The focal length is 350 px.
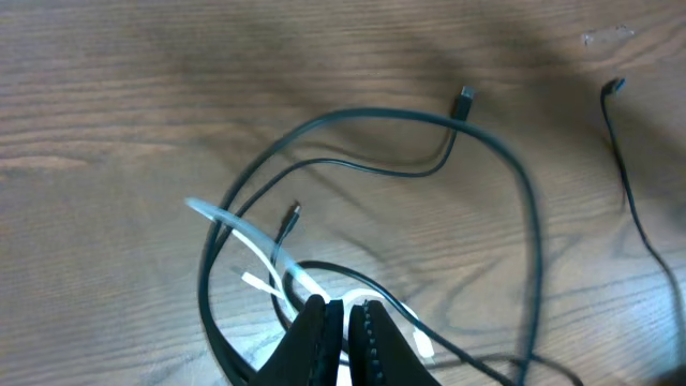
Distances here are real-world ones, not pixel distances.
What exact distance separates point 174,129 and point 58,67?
0.354ft

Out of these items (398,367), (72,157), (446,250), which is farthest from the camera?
(446,250)

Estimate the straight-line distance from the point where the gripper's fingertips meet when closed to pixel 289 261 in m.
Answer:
0.24

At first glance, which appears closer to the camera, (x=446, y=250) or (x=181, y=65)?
(x=181, y=65)

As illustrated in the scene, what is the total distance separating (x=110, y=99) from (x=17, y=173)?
9.5 cm

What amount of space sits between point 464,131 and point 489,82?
0.219 ft

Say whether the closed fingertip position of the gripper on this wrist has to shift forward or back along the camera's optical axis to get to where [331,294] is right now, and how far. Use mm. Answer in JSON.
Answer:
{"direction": "forward", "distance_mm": 236}

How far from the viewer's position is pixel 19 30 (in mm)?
295

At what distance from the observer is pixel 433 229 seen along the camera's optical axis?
359 millimetres

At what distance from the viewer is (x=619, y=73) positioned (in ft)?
1.40

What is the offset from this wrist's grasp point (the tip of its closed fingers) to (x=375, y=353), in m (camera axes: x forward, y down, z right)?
(-0.029, -0.003, 0.007)

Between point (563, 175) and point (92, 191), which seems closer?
point (92, 191)

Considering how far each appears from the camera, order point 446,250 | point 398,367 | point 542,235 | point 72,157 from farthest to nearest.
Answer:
point 542,235 → point 446,250 → point 72,157 → point 398,367

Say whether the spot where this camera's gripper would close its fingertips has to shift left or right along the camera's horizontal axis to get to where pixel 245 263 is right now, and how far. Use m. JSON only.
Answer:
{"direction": "left", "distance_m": 0.090}

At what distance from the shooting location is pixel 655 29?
1.462ft

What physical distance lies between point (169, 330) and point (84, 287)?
0.08 meters

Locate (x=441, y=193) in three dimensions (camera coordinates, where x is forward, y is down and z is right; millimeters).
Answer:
(364, 0, 100)

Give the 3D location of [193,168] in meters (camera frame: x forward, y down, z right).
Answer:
(0.315, -0.022, -0.138)

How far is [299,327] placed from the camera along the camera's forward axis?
7.4 cm

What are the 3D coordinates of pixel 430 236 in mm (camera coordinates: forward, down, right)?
(358, 44, 87)

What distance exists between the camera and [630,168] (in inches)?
16.49

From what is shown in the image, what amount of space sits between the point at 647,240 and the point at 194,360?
0.52 m

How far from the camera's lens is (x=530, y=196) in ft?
1.27

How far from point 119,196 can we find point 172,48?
143 millimetres

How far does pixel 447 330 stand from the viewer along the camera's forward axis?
35.3cm

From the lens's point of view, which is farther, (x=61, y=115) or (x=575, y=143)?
(x=575, y=143)

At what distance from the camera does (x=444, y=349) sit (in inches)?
13.81
